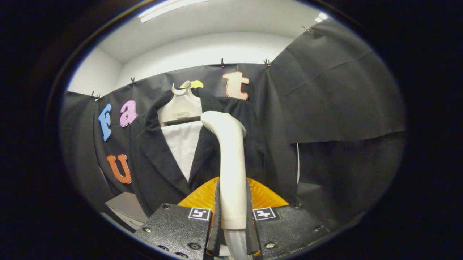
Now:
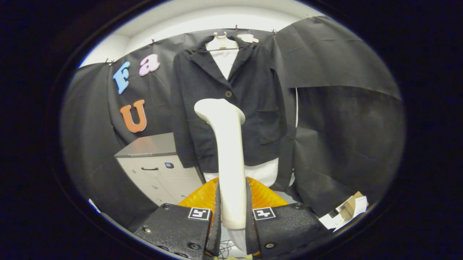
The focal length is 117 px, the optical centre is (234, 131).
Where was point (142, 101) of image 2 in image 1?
[125, 156]
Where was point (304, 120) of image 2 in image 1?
[306, 175]
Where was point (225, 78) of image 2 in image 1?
[183, 177]
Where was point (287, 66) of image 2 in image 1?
[285, 113]
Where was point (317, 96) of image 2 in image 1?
[325, 149]
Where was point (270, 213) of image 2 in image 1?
on the gripper
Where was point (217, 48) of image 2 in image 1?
[171, 116]
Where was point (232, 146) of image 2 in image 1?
moved
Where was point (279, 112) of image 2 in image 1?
hidden
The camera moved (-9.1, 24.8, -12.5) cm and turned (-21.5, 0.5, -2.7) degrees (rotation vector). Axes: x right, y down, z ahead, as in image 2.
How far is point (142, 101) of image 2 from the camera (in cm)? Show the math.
In image 1: (125, 156)
Lens distortion: too large to triangulate
Estimated depth ≈ 71.2 cm
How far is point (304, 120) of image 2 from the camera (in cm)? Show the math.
In image 1: (306, 175)
Lens distortion: too large to triangulate
Estimated depth ≈ 88.9 cm
